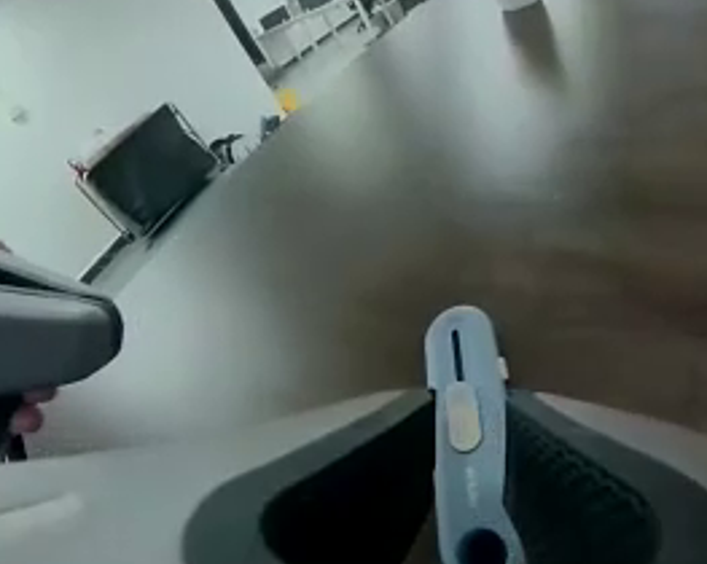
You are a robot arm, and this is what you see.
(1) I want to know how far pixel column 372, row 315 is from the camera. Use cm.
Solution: Roughly 22 cm from the viewpoint.
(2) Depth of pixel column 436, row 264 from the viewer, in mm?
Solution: The depth is 212 mm.
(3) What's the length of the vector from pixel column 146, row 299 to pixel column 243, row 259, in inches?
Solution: Around 5 in.
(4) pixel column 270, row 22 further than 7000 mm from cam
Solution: nope
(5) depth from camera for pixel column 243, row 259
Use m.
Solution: I'd say 0.34 m.
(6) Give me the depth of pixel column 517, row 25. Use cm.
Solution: Its depth is about 36 cm.
